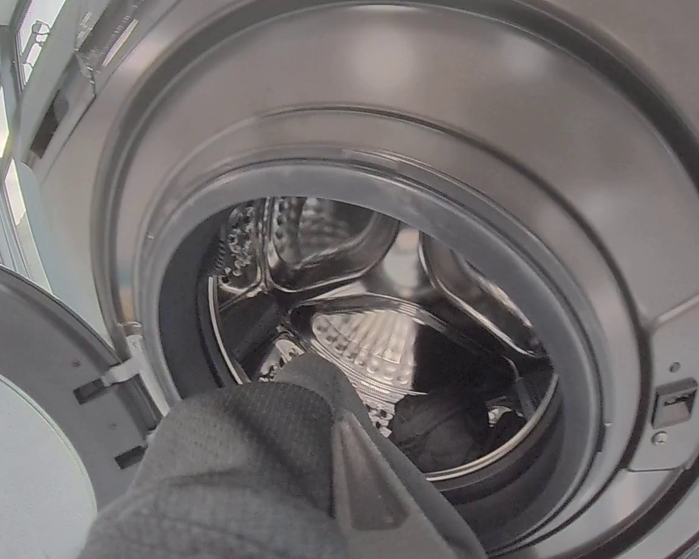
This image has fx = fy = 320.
Query: How far is the surface at (329,42) from where the picture was taken (cm)? Round it. Format: JSON
Result: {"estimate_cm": 11}
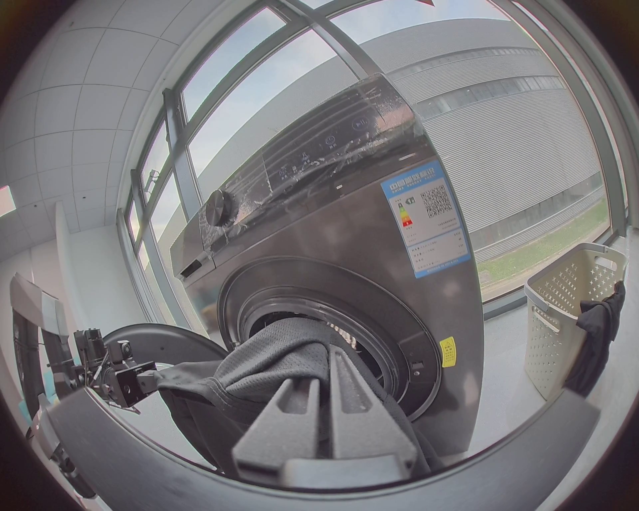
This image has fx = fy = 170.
Query: How far is the surface at (209,182) from where the picture was taken (cm)? Round it. Format: JSON
Result: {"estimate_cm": 121}
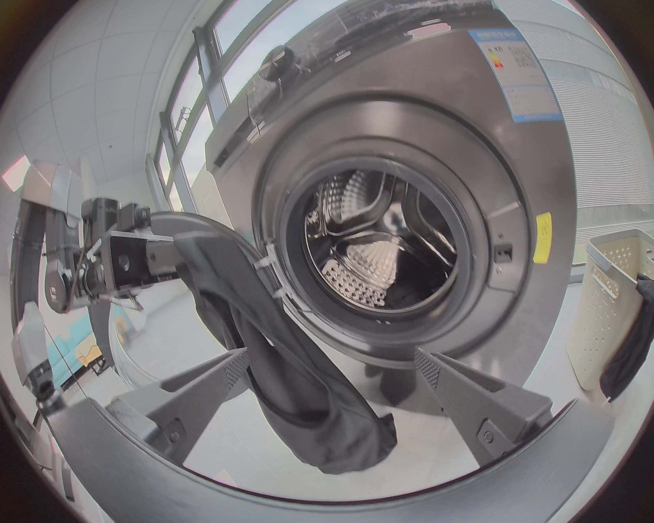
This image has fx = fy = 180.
Query: How far is the surface at (180,201) from where the picture was taken (cm)? Round it. Format: JSON
Result: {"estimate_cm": 202}
